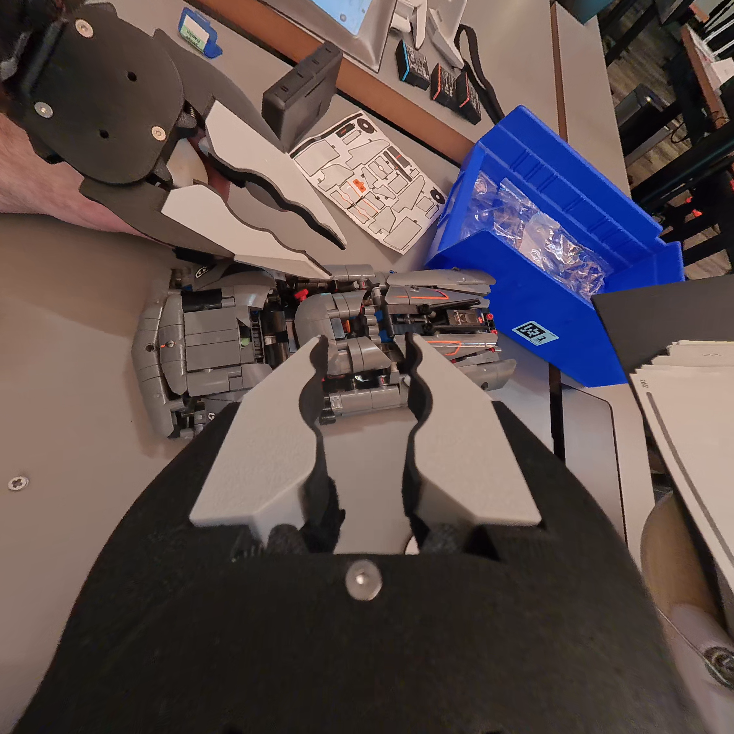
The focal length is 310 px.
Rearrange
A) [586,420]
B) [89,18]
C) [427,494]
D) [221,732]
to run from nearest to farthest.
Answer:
1. [221,732]
2. [427,494]
3. [89,18]
4. [586,420]

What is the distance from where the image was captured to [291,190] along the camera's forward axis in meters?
0.190

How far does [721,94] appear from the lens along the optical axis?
159.2cm

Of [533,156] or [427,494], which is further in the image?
[533,156]

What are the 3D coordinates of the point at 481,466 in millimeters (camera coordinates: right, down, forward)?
(27, 24, 73)

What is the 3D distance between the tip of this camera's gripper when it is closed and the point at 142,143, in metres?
0.147

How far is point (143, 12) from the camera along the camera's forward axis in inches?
12.05

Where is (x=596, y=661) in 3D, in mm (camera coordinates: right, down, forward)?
(31, 40, 41)

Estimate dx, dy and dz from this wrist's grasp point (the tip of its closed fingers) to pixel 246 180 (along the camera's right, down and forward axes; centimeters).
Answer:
(-7.5, -10.0, 3.8)

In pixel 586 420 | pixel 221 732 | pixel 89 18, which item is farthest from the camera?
pixel 586 420

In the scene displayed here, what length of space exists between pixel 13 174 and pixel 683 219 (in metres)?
2.992

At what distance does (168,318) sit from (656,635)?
0.241 meters

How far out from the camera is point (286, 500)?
0.066m

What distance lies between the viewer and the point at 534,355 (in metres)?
0.388

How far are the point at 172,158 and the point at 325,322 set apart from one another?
0.409 feet

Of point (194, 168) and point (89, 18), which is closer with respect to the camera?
point (89, 18)

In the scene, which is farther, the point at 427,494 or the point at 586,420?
the point at 586,420

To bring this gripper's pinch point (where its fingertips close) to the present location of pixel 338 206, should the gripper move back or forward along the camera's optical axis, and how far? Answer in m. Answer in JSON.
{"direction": "forward", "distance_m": 0.182}

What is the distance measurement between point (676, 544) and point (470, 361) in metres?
0.156

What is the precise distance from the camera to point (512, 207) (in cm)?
38.5

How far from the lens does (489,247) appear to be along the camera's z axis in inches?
10.61

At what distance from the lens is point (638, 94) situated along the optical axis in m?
2.228

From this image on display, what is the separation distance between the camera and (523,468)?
0.073 metres

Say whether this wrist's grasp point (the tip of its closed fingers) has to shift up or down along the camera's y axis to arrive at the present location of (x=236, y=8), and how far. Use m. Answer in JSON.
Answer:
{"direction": "up", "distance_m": 0.374}

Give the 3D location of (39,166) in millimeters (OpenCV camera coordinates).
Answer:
(-182, -112, 171)

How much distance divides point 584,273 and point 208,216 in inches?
18.48

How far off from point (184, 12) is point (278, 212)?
8.61 inches
